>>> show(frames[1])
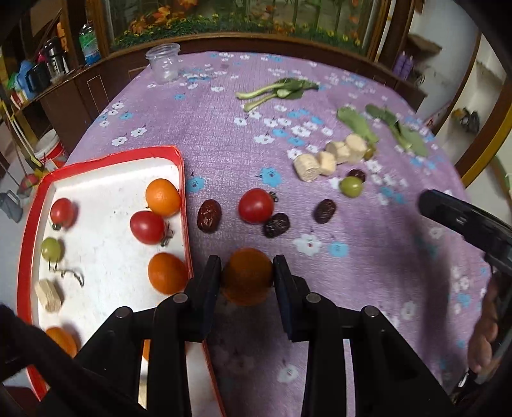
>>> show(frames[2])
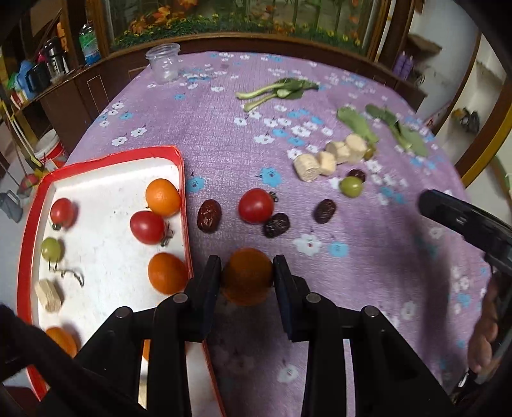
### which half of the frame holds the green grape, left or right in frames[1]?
right

